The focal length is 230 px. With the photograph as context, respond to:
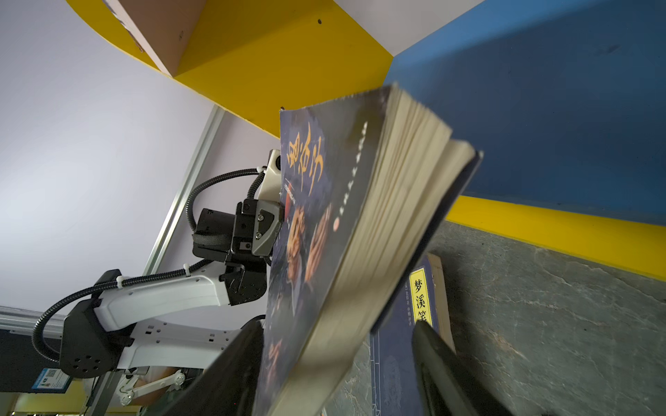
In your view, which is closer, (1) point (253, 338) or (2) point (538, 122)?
(1) point (253, 338)

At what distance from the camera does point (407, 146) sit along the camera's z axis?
0.201ft

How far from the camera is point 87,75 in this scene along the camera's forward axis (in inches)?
21.08

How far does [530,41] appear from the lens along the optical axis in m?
0.184

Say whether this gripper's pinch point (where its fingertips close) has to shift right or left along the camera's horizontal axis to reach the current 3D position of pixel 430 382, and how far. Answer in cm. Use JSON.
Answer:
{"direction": "right", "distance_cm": 3.4}

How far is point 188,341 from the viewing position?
422 millimetres

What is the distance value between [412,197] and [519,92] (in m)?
0.178

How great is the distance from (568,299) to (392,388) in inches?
8.50

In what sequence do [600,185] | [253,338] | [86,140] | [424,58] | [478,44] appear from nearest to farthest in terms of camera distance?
[253,338], [600,185], [478,44], [424,58], [86,140]

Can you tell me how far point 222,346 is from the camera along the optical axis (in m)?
0.448

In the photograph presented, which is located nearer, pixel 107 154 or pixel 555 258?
pixel 555 258

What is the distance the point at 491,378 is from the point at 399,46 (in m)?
0.421

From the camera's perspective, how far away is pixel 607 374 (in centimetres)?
18.4

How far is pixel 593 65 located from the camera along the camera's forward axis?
142 millimetres

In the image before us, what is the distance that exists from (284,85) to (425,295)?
1.046 feet

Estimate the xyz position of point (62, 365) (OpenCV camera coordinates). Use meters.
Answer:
(-0.385, 0.218, 0.328)

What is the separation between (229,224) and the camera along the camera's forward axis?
360 mm

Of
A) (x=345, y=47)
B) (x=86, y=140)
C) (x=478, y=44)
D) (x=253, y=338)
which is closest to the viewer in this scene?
(x=253, y=338)

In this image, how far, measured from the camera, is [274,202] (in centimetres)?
28.5

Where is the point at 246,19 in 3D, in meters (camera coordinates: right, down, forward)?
(-0.113, -0.213, 0.293)

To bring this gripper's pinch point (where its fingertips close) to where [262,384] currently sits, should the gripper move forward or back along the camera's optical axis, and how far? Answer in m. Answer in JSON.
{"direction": "forward", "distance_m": 0.018}

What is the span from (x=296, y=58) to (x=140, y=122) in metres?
0.514

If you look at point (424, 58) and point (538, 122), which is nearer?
point (538, 122)

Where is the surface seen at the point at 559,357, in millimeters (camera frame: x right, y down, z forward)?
(201, 133, 209)

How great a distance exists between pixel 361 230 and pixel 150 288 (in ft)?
1.390

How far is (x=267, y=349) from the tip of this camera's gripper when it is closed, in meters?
0.054

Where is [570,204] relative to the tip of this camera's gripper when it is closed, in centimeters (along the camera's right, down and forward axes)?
(13.1, -4.8, 3.5)
